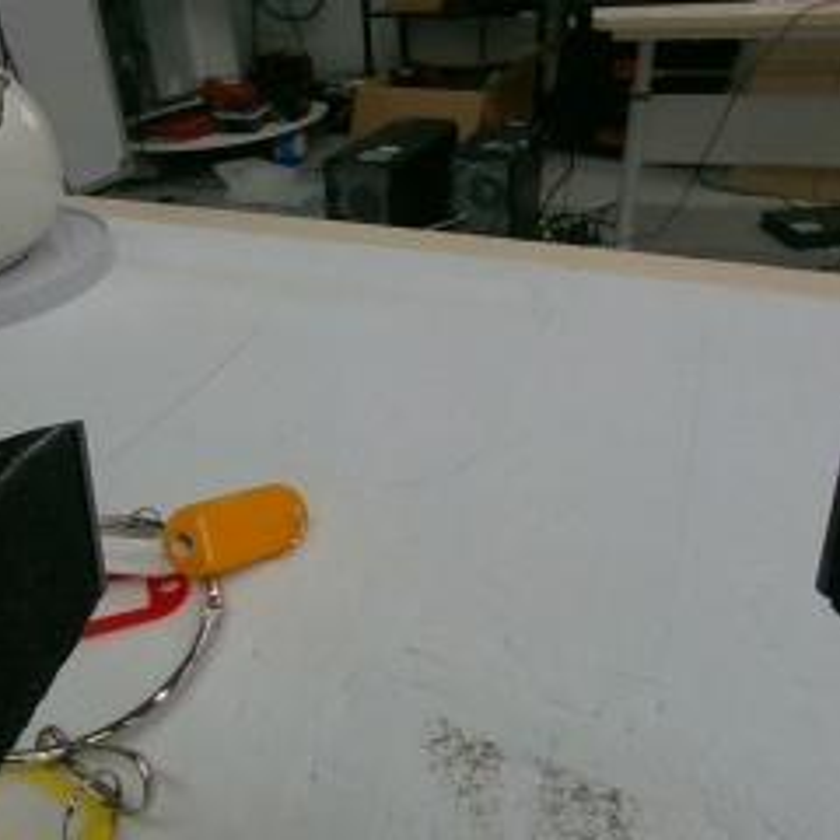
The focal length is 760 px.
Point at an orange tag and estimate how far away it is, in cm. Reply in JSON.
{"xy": [236, 530], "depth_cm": 23.1}
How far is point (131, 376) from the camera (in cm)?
34.1
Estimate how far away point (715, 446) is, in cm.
27.6
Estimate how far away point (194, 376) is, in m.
0.34
